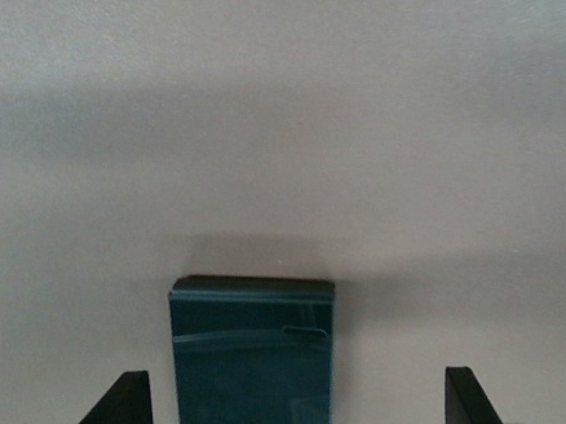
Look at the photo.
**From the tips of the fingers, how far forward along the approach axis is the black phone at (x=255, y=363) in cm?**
4.9

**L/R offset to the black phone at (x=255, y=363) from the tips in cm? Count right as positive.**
-2.1

